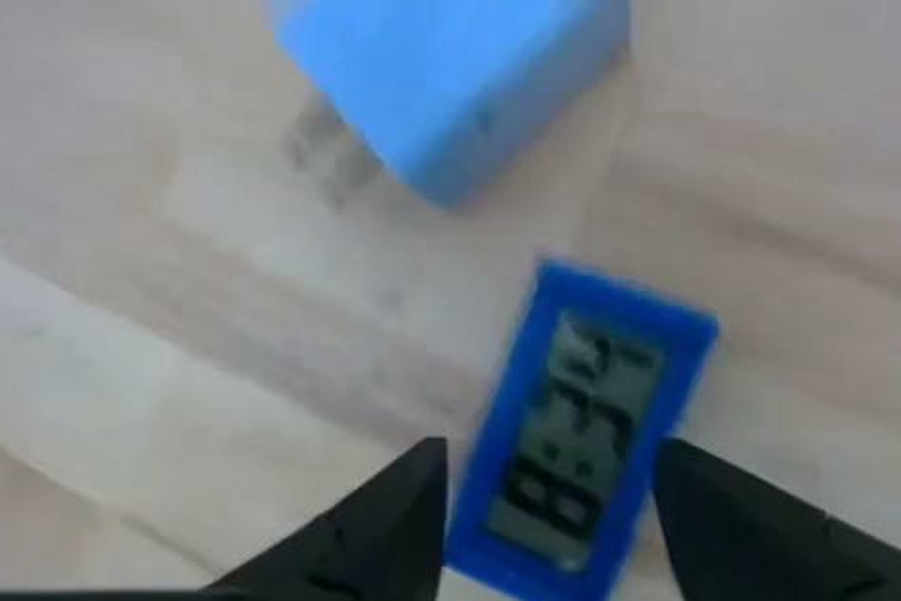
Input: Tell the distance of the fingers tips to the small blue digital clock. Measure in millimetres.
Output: 23
